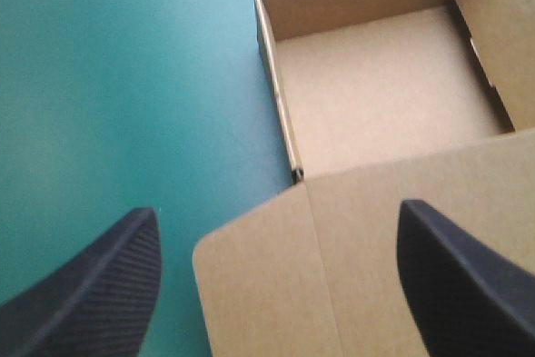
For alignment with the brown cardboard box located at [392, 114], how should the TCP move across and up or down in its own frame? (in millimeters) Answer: right 125 mm, down 90 mm
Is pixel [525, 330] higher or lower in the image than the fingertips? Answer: lower
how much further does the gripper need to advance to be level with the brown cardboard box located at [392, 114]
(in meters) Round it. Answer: ~0.33 m
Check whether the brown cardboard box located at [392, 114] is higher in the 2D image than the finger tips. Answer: yes
